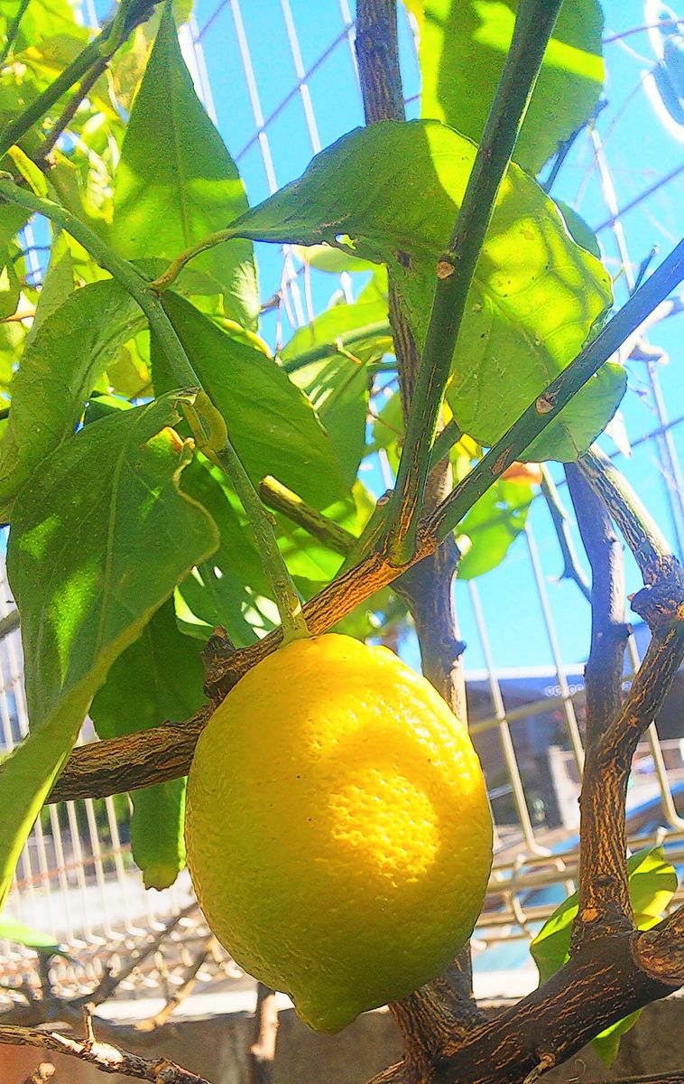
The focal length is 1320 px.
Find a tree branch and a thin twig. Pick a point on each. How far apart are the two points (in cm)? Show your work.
Tree branch: pixel (601, 714), depth ≈ 36.6 cm
Thin twig: pixel (563, 535), depth ≈ 45.5 cm
Difference across the image ≈ 5.1 cm
Depth difference = 45.5 - 36.6 = 8.9 cm
Straight-line distance = √(difference across the image² + depth difference²) = √(5.1² + 8.9²) = 10.3 cm
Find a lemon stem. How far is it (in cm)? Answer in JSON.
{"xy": [266, 546], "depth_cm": 28.3}
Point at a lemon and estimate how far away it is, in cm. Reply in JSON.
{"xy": [337, 827], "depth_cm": 26.1}
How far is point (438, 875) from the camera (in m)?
0.266
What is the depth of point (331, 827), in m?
0.261
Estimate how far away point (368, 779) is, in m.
0.269
